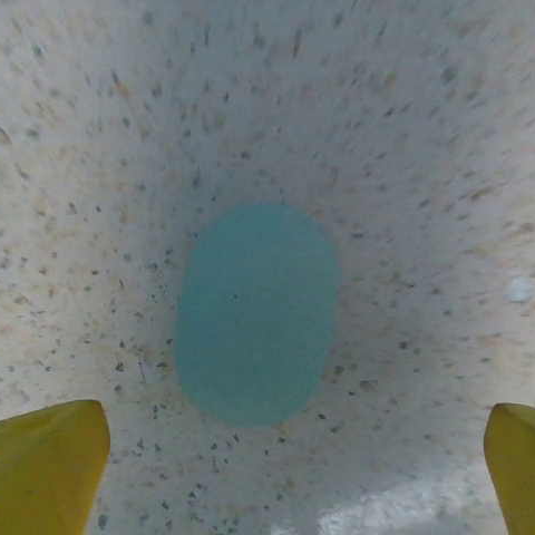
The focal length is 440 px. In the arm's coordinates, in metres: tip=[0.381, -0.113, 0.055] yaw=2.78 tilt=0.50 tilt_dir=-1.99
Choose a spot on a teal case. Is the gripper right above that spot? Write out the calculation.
Teal case: at (256, 313)
Where the gripper would land: (292, 400)
Error right in the picture ≈ -0.009 m
Error up in the picture ≈ 0.022 m
Picture right, in the arm's axes = (cos(yaw), sin(yaw)) = (cos(2.78), sin(2.78)) = (-0.935, 0.354)
Picture up, in the arm's axes = (-sin(yaw), cos(yaw)) = (-0.354, -0.935)
Move = error right × picture right + error up × picture up = -0.009 × (-0.935, 0.354) + 0.022 × (-0.354, -0.935) = (0.001, -0.024) m
Goal = tip + move = (0.381, -0.113) + (0.001, -0.024) = (0.382, -0.137) m
Length of the move = √(0.001² + (-0.024)²) = 0.024 m
Lined up (within 0.02 m)? 0.024 ≥ 0.02, so no
